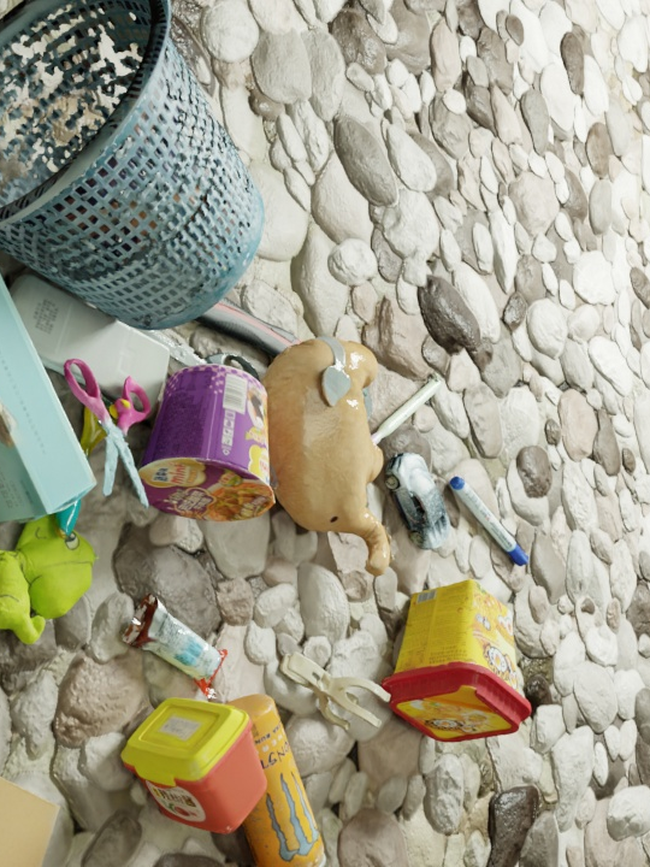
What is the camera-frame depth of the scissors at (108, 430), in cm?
81.9
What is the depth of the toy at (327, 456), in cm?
99.4
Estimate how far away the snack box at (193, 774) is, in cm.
84.3
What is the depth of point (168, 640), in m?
0.871
